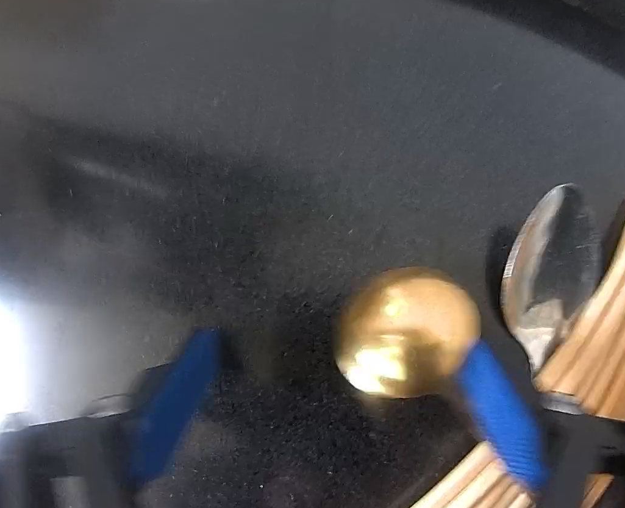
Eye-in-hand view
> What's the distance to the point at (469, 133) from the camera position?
around 11.5 cm
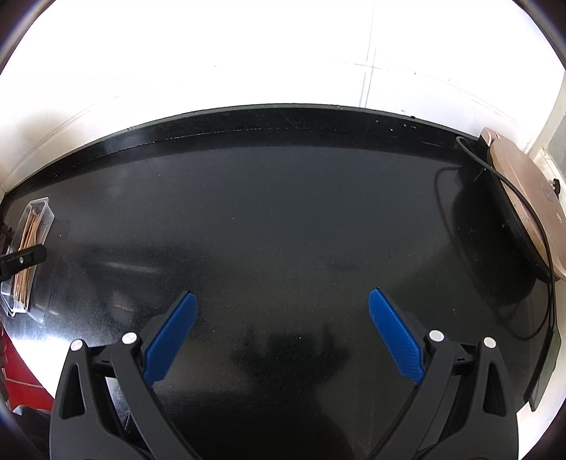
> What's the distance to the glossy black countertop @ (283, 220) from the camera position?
around 22.8 cm
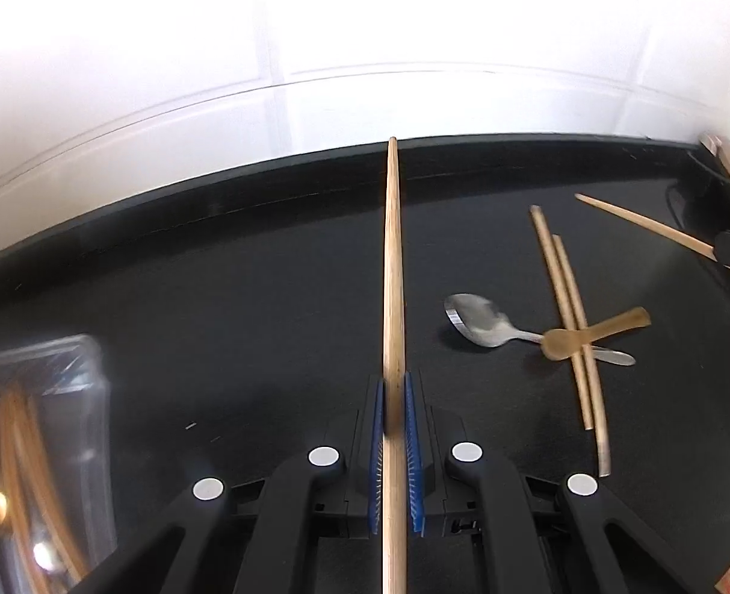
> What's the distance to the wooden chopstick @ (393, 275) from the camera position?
around 14.9 cm
